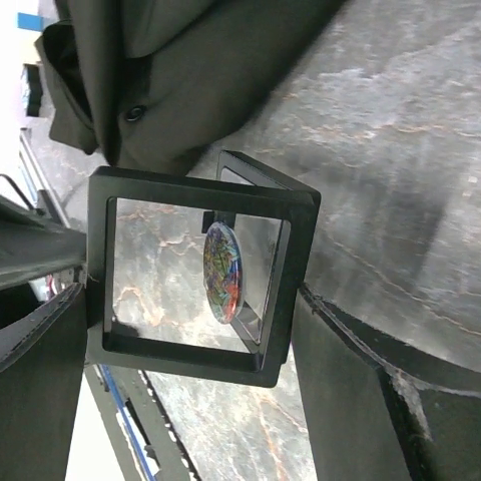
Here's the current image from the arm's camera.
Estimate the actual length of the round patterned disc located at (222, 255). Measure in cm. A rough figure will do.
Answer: Around 3 cm, longest side.
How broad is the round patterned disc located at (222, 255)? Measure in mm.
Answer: About 13 mm, judging by the image.
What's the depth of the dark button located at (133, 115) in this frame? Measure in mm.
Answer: About 277 mm.
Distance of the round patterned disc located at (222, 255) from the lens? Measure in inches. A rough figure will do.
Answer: About 6 in.
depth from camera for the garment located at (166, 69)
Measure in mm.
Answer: Its depth is about 246 mm.
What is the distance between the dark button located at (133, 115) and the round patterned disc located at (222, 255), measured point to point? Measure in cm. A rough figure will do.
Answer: About 17 cm, straight-line.
